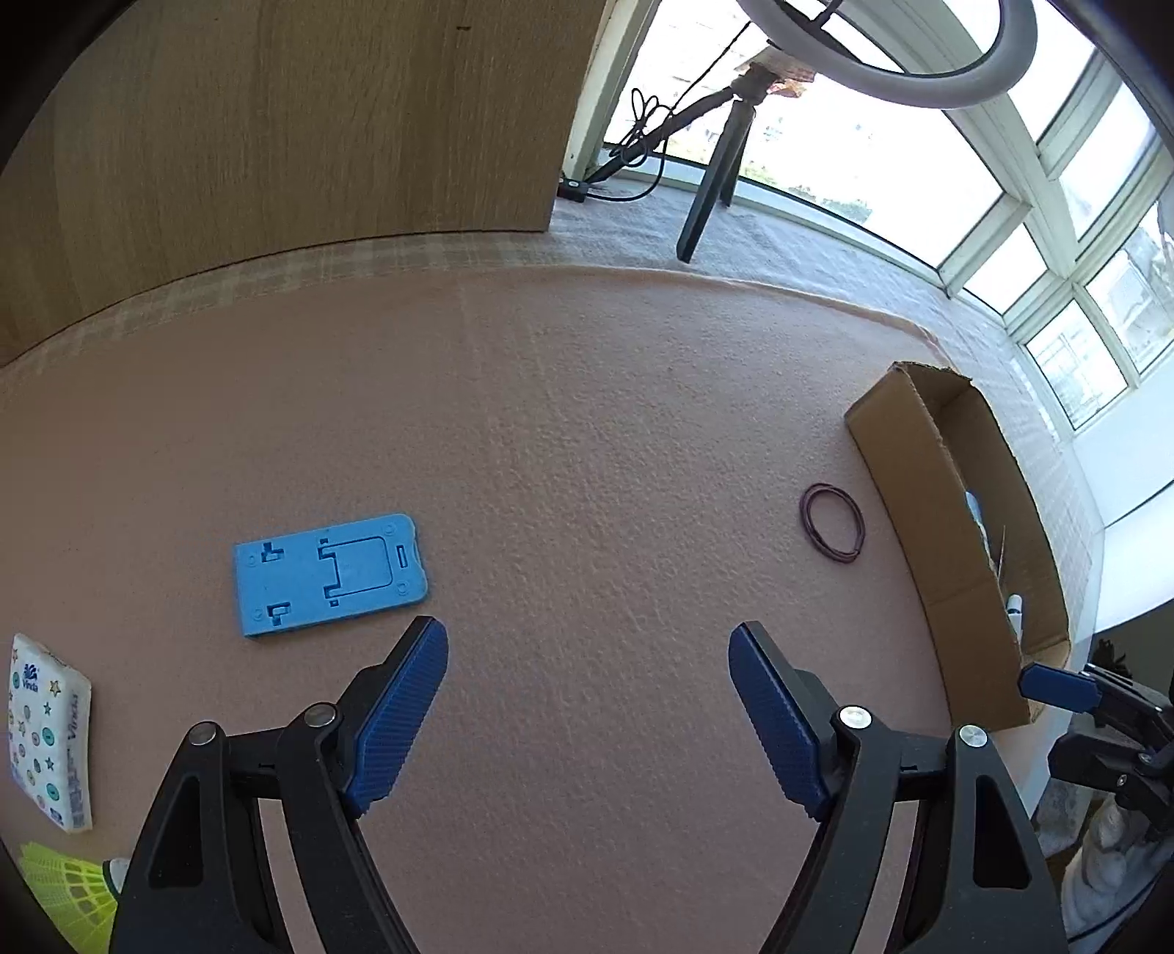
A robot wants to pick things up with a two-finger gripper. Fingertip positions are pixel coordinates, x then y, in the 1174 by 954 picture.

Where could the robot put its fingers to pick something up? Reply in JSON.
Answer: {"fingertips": [[318, 507], [342, 653]]}

